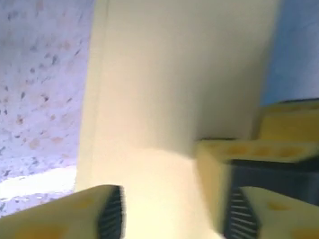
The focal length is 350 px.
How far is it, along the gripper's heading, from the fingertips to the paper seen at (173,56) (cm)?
roughly 8.6 centimeters
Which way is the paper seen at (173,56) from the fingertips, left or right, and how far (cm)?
0.3 centimeters left
